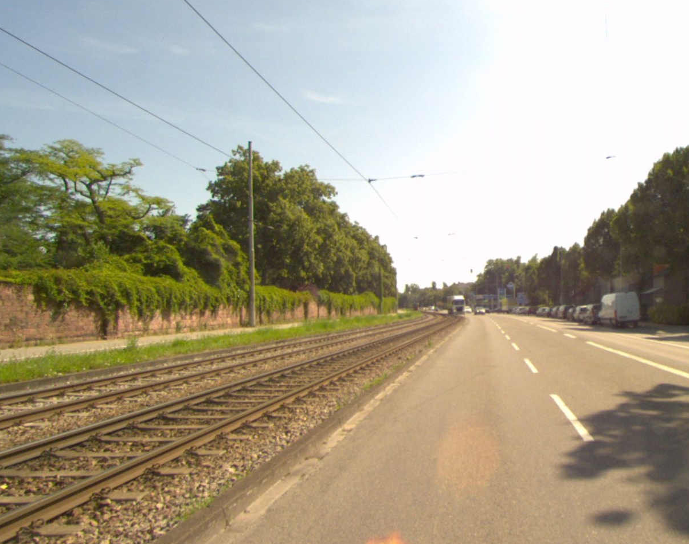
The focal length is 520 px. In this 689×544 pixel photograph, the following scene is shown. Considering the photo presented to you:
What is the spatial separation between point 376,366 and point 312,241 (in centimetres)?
3618

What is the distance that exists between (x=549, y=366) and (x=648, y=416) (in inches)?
247

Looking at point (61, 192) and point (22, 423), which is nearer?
point (22, 423)

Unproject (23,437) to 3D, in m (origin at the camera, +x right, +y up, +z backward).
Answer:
(-4.08, -2.25, -8.25)

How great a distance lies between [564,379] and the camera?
1042 cm

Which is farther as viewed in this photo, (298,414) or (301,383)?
(301,383)

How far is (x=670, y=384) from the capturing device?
886cm

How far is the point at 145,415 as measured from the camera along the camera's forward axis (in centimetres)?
933

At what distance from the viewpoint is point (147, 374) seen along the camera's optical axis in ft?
47.9

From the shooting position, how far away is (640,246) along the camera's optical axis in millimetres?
36738

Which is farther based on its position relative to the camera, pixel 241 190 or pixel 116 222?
pixel 241 190

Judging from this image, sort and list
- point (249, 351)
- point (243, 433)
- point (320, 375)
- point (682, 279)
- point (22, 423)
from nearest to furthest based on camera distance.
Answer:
point (243, 433), point (22, 423), point (320, 375), point (249, 351), point (682, 279)

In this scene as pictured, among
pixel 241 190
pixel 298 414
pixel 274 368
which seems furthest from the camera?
pixel 241 190

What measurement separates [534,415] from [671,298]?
131 feet

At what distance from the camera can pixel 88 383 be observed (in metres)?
13.0

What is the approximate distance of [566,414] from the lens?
712cm

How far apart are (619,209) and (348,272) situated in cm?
3619

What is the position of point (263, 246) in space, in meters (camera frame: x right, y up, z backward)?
(-6.64, 2.25, -52.49)

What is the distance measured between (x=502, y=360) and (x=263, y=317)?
2504 cm

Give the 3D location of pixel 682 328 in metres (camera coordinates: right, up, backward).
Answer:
(21.17, -3.43, -28.56)

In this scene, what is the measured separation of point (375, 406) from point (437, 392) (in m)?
1.52

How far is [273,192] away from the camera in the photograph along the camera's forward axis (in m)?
53.3

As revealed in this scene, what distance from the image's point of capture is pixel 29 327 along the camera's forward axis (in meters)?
19.7
